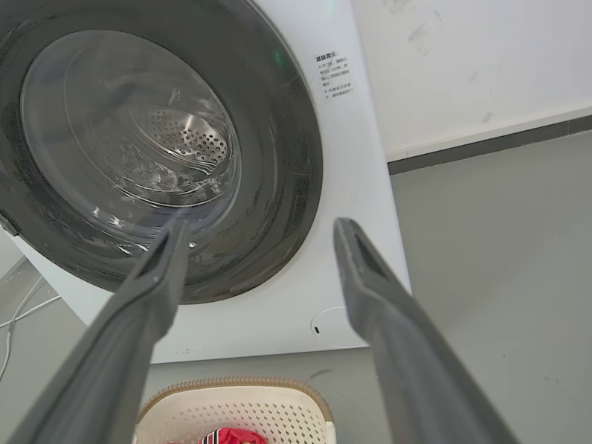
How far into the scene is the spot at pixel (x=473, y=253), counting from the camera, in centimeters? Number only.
80.4
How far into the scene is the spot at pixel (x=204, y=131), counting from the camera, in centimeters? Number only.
48.8
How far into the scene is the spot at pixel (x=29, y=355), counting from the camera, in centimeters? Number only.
94.9
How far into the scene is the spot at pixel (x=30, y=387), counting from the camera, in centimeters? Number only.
83.6
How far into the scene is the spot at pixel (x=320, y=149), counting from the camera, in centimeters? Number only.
38.7
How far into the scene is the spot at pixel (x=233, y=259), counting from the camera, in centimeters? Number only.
50.6
